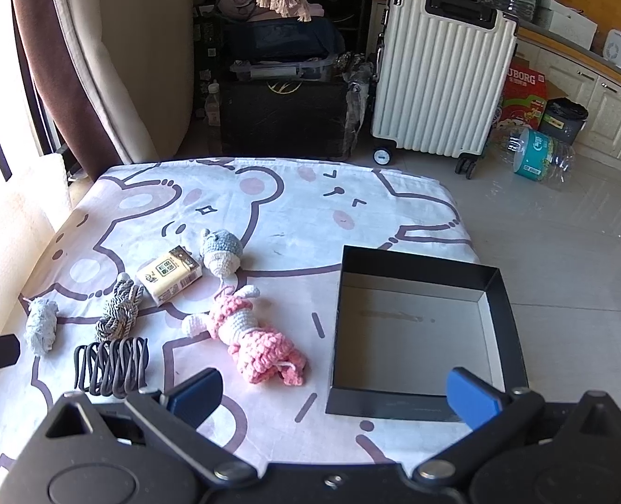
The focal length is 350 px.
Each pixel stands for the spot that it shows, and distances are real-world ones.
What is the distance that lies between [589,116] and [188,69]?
169.7 centimetres

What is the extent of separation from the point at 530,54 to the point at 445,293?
1.31 metres

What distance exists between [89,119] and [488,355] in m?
0.77

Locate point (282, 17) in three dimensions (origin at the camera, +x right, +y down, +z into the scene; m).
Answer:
(-0.087, -0.640, 0.789)

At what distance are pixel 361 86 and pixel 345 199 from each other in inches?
18.54

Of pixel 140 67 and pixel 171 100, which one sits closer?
pixel 140 67

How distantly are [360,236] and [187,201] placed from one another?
297mm

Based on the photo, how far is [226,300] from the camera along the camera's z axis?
36.2 cm

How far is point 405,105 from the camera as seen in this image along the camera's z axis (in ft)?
2.89

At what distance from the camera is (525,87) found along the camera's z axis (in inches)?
39.41

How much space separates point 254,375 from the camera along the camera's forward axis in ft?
1.04

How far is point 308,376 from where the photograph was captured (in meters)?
0.35

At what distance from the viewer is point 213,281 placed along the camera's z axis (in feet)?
1.45

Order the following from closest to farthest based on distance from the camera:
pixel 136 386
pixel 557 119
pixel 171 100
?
pixel 136 386 → pixel 171 100 → pixel 557 119

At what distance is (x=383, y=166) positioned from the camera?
3.274 feet

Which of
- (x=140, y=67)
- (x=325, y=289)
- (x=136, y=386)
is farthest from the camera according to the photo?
(x=140, y=67)

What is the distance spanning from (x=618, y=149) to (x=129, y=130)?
6.774 ft

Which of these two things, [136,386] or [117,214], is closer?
[136,386]

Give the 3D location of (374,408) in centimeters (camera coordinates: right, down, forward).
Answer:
(5.8, 14.6, 29.7)

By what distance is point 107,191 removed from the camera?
603mm

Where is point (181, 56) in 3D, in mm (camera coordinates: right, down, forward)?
(-372, -561, 830)

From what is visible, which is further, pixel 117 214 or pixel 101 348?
pixel 117 214

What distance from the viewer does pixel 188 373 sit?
1.142 feet
